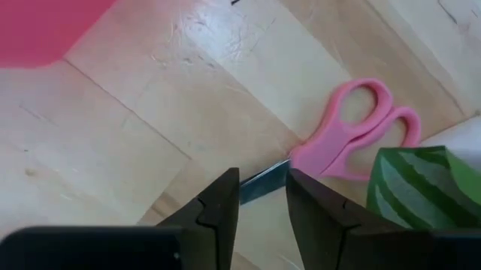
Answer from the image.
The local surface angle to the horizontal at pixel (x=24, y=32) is 2°.
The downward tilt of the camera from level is 79°.
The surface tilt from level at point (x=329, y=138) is 2°.
